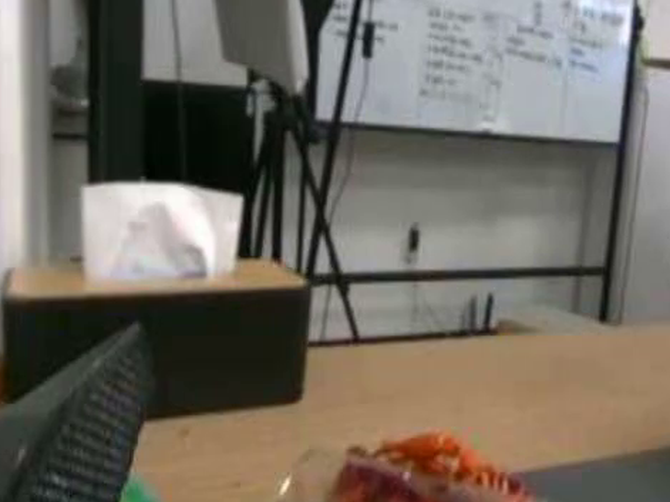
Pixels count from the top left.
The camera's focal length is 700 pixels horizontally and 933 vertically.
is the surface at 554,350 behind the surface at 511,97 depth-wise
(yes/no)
no
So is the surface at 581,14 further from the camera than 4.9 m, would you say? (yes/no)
no
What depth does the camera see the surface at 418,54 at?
2.61 m
